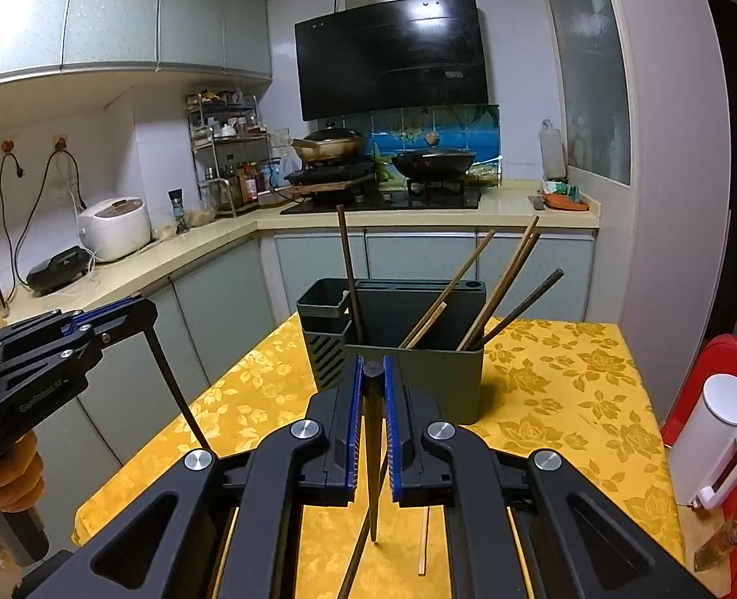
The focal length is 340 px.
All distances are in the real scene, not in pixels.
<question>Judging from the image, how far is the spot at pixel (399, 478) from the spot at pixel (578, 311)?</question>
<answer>approximately 1.143m</answer>
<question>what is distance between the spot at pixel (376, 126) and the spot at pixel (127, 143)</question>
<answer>approximately 1.128m</answer>
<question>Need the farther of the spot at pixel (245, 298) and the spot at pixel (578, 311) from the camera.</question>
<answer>the spot at pixel (245, 298)</answer>
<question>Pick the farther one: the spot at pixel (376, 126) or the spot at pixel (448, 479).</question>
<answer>the spot at pixel (376, 126)</answer>
